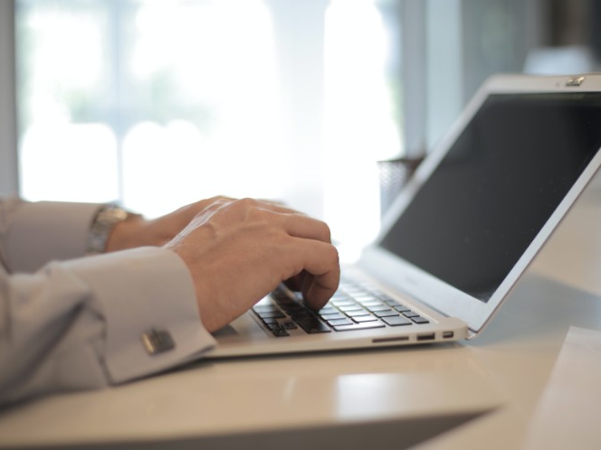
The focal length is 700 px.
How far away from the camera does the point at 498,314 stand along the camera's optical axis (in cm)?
74

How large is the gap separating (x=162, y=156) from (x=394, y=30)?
71.8 inches

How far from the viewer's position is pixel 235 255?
1.95 feet

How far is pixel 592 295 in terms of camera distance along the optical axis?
2.68 feet

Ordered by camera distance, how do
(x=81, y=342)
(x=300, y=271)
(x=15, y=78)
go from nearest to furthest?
(x=81, y=342), (x=300, y=271), (x=15, y=78)

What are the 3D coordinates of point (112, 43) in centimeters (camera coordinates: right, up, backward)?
(-122, 118, -457)

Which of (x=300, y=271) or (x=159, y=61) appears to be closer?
(x=300, y=271)

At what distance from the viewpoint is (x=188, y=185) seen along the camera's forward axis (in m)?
4.71

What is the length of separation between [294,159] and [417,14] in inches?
52.5

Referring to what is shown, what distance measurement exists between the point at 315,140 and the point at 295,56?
1.89 ft

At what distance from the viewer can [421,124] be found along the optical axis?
16.1 feet

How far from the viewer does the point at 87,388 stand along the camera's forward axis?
1.65ft

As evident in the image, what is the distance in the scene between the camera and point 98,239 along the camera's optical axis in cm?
82

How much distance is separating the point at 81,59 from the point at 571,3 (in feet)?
10.8

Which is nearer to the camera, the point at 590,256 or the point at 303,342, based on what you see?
the point at 303,342

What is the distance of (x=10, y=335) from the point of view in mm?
463

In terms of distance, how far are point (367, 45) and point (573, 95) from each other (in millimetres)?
4263

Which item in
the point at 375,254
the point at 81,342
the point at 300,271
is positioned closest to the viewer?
the point at 81,342

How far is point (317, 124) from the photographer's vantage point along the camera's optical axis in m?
4.78

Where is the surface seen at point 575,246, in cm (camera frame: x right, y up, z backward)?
(45, -3, -114)

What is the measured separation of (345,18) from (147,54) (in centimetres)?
136

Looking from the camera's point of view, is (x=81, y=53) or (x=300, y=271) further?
(x=81, y=53)

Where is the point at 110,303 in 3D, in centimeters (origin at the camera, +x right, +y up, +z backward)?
(-14, -6, -51)
